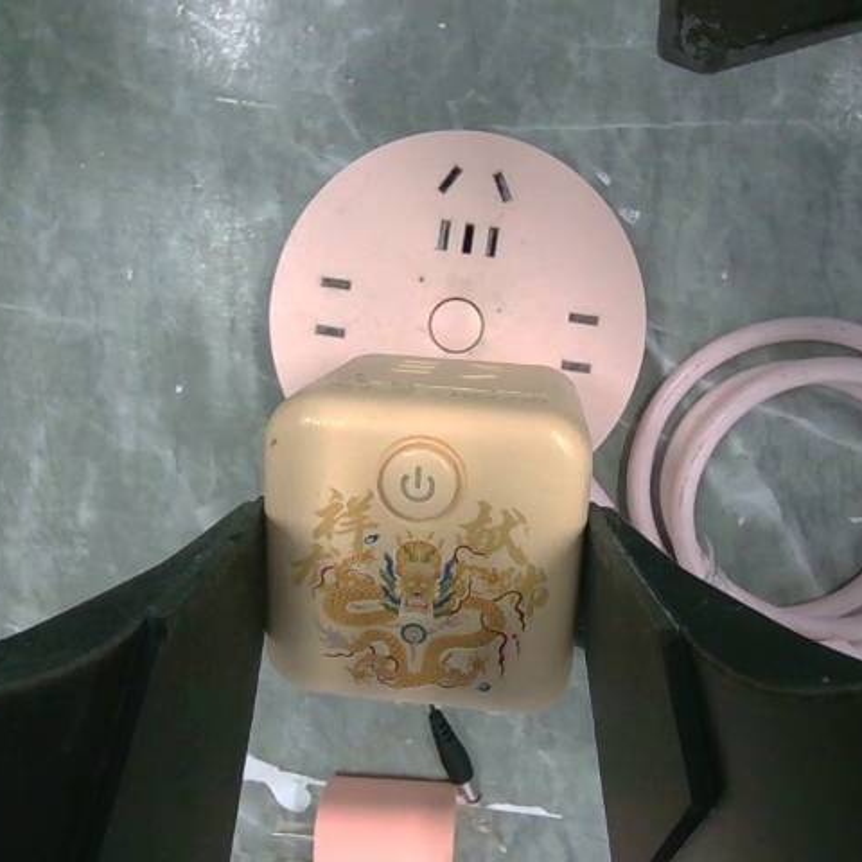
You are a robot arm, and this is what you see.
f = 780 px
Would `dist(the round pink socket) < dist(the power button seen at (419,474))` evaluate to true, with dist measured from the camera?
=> no
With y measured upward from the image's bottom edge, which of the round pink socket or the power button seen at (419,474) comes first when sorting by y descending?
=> the round pink socket
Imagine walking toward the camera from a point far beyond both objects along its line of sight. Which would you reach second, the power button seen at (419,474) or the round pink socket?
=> the power button
